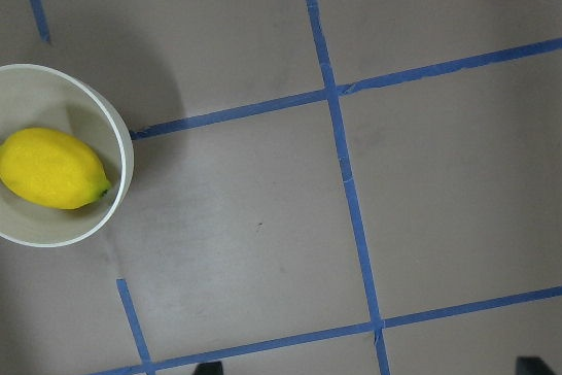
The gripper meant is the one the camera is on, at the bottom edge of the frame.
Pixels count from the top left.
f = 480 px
I want to know how far the bowl at (39, 97) is from the camera. No need to be exact.
Answer:
Depth: 44 cm.
How far past the fingertips, in the pointing direction, is the lemon? No need to be exact.
Answer:
25 cm or so.
how far should the hand go to the side and up or down to be in front of the lemon
No need to be exact.
Answer:
25 cm to the left and 6 cm up to line up with the lemon.
Give the vertical distance between the gripper's pointing direction and the bowl at (39, 97) in the hand-mounted camera view. No need to be exact.
Answer:
Just 12 cm up.
how far left or right do the fingers have to go to be in line with the bowl at (39, 97)
No need to be exact.
Answer:
Something like 28 cm to the left.
